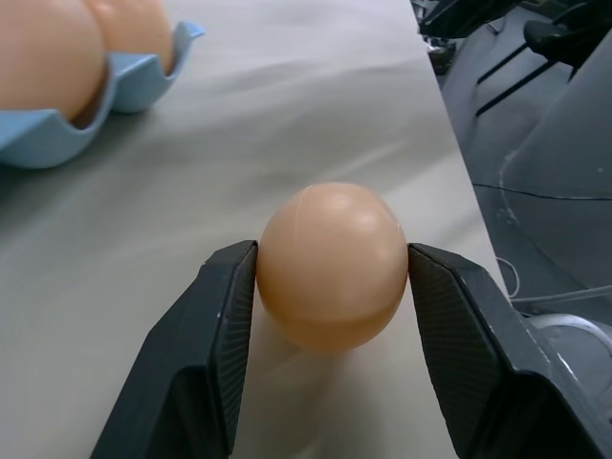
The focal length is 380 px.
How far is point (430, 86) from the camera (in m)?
0.241
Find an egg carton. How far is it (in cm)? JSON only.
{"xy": [39, 139], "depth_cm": 11.2}
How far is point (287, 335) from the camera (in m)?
0.096
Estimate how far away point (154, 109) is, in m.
0.168
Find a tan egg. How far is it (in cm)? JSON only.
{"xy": [332, 257], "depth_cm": 9.0}
